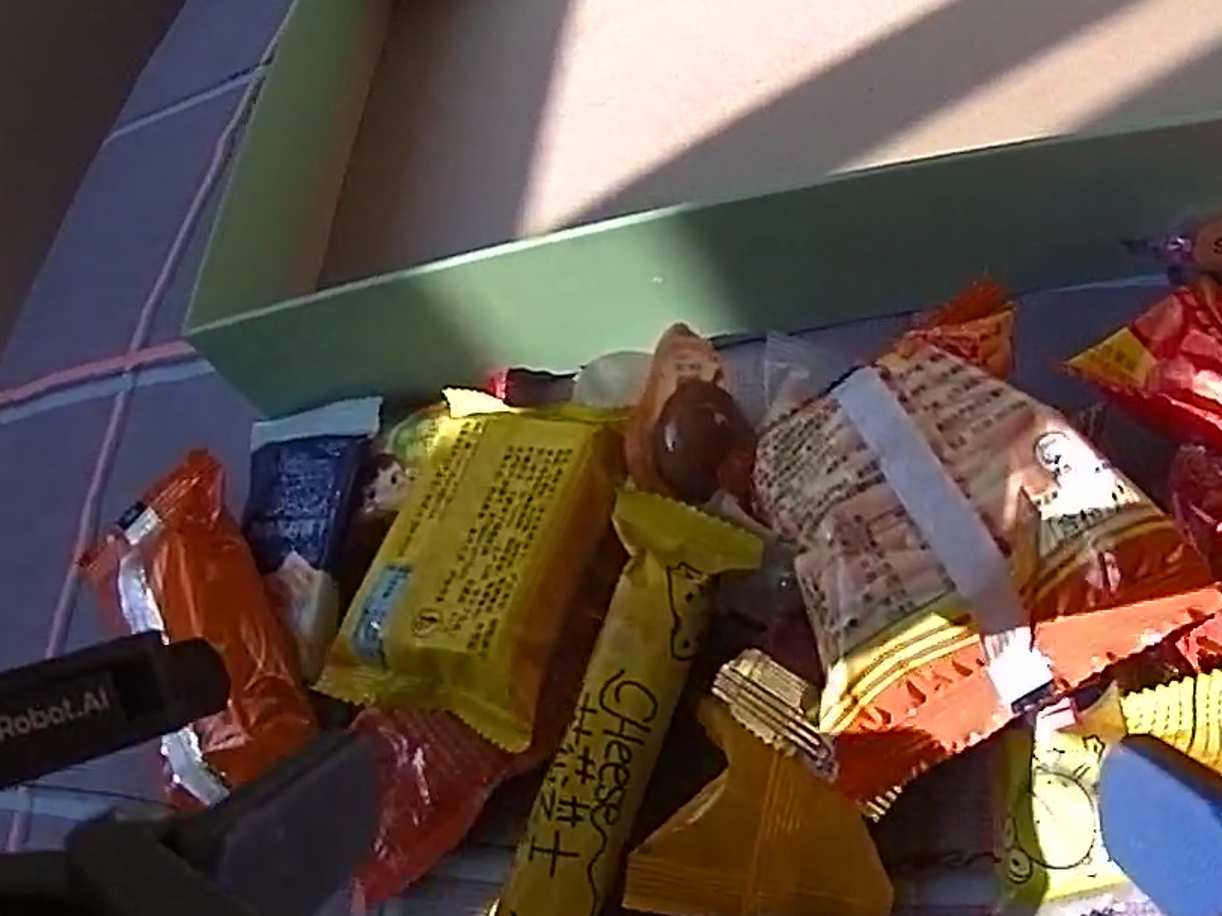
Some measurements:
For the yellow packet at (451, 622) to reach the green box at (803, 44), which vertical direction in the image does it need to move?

up

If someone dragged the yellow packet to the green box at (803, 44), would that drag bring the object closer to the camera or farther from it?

farther

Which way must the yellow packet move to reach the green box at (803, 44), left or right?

right

